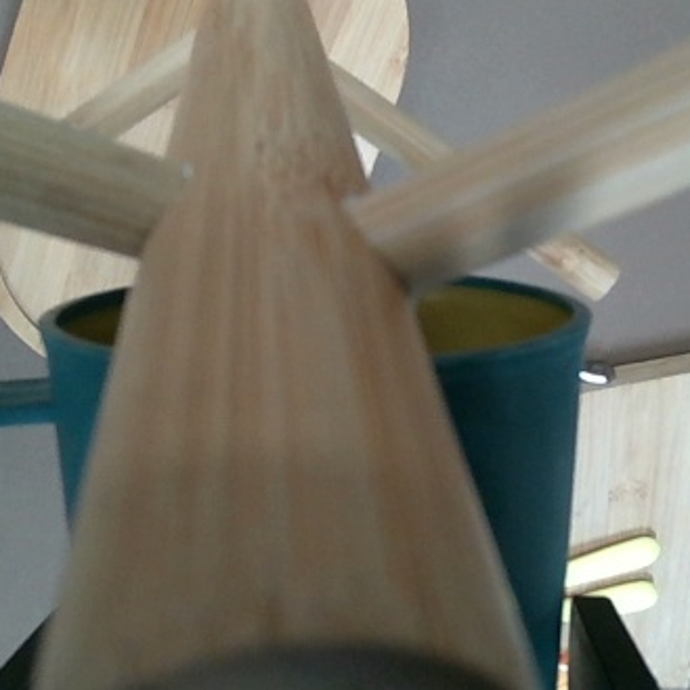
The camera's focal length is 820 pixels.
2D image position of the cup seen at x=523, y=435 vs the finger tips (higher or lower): Higher
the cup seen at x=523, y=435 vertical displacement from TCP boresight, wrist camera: Up: 0.054 meters
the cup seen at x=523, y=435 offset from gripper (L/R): Right: 0.028 meters
